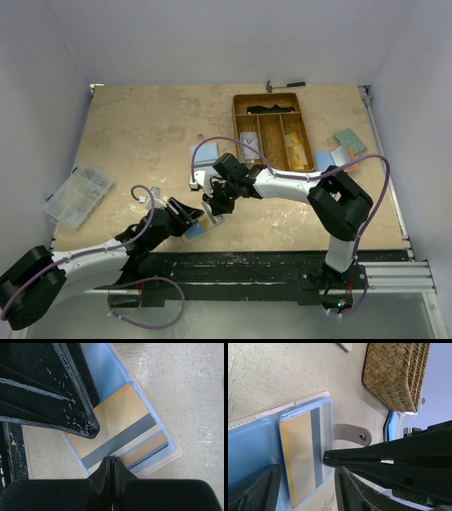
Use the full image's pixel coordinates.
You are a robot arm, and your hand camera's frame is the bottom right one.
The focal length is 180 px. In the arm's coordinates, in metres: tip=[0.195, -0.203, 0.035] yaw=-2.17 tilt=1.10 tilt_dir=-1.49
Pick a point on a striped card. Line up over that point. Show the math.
Striped card: at (301, 455)
Where the gripper would land: (290, 464)
Offset right in the picture ≈ 0.013 m
Offset up in the picture ≈ 0.005 m
Picture right, in the arm's axes = (cos(yaw), sin(yaw)) = (cos(-2.17), sin(-2.17)) = (-0.564, -0.826)
Picture up, in the arm's axes = (-sin(yaw), cos(yaw)) = (0.826, -0.564)
Move = offset right * picture right + offset up * picture up = 0.013 * (-0.564, -0.826) + 0.005 * (0.826, -0.564) = (-0.003, -0.014) m
Goal = tip + move = (0.195, -0.203) + (-0.003, -0.014) = (0.192, -0.217) m
Distance to move = sqrt((-0.003)^2 + (-0.014)^2) = 0.014 m
Lined up already (within 0.02 m)? 0.014 < 0.02, so yes
